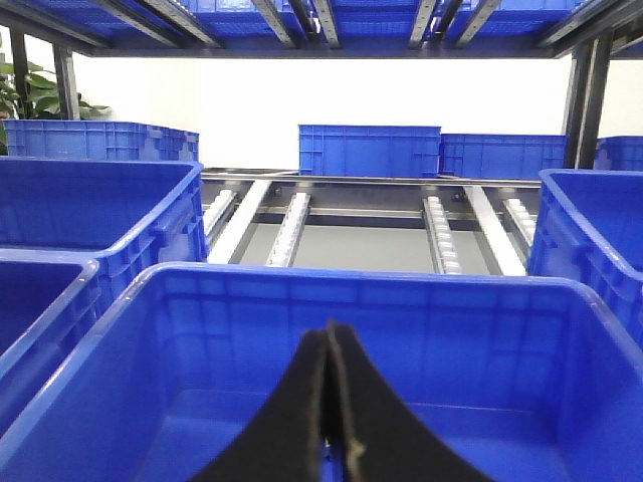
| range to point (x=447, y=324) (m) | 0.480 |
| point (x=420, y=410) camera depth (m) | 0.518 |
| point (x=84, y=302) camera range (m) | 0.468 |
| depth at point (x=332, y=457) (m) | 0.098 |
